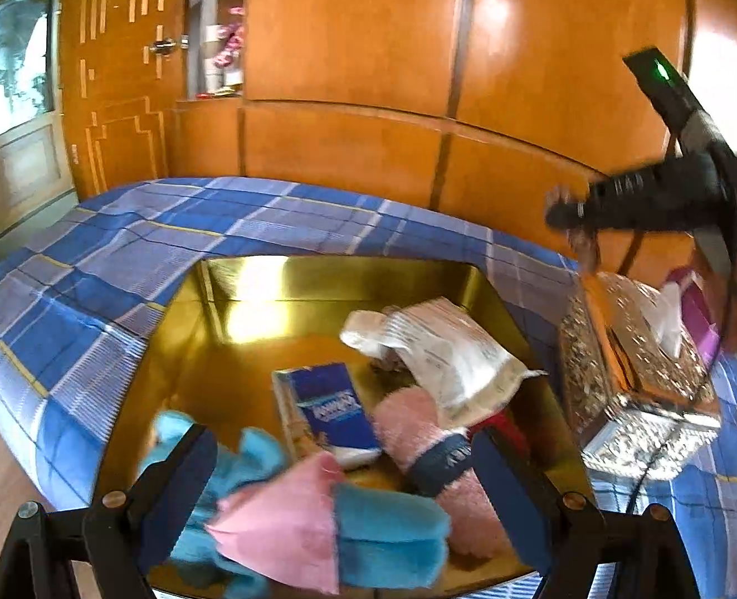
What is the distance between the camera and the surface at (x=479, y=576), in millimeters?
roughly 146 millimeters
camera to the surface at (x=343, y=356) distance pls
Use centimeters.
roughly 28.2 centimeters
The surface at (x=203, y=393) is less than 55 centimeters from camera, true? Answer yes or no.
yes
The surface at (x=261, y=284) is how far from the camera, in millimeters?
roughly 318 millimeters
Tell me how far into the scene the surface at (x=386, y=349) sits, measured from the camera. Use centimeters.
roughly 24.9 centimeters
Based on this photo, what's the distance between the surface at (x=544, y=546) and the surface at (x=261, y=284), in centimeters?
roughly 30.8 centimeters
